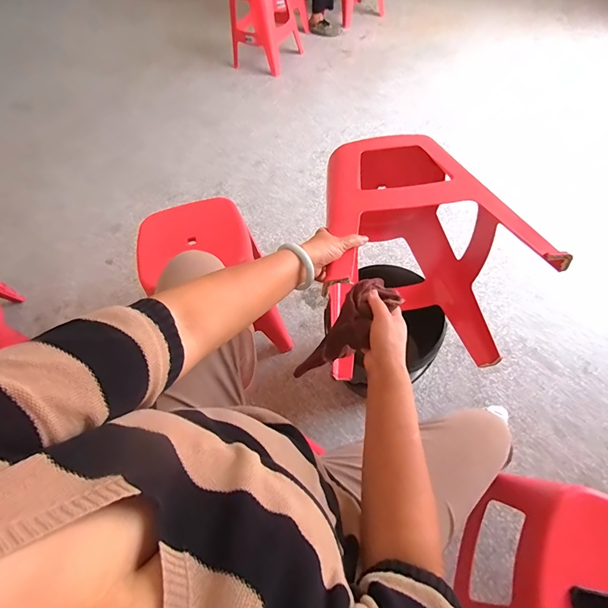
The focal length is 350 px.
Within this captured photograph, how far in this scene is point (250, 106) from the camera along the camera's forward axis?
2.038 meters

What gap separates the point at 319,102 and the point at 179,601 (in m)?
2.232

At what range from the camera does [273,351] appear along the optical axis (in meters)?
1.246

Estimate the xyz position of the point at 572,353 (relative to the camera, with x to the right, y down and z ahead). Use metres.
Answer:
(0.894, 0.161, 1.174)

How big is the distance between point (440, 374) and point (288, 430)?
33.73 inches

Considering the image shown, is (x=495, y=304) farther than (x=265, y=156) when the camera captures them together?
No

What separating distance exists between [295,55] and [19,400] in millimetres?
2632

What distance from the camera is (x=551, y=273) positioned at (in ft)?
4.328

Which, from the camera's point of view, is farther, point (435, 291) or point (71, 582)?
point (435, 291)

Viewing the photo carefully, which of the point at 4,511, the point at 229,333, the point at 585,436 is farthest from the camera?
the point at 585,436

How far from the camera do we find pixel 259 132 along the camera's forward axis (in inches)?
77.60

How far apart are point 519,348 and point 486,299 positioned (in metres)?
0.201

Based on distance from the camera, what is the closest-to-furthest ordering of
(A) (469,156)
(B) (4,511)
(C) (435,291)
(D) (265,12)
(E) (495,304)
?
(B) (4,511), (C) (435,291), (E) (495,304), (A) (469,156), (D) (265,12)

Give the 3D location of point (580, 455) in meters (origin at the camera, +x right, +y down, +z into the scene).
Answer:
(0.783, 0.423, 1.021)

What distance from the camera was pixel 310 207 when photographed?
1.580 metres

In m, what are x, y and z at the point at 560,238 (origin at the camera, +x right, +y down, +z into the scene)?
(1.076, -0.279, 1.438)

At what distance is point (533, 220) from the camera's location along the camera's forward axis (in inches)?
58.91

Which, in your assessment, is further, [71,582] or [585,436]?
[585,436]

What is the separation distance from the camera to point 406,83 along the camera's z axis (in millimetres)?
1931

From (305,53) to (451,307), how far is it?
87.41 inches

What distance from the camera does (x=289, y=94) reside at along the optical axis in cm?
204.3

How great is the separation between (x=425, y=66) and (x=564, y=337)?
1798 mm

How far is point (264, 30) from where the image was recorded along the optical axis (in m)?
2.007
